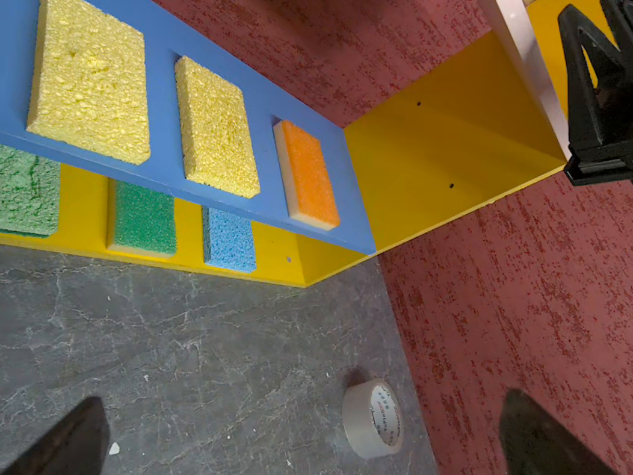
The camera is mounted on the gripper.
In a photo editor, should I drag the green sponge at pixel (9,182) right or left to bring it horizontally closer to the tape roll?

Right.

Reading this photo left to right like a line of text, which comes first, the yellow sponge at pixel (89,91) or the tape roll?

The yellow sponge.

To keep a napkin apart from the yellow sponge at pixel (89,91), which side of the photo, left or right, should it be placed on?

Right.

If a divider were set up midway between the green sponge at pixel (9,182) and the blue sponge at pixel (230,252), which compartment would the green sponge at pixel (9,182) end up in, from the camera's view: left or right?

Left.

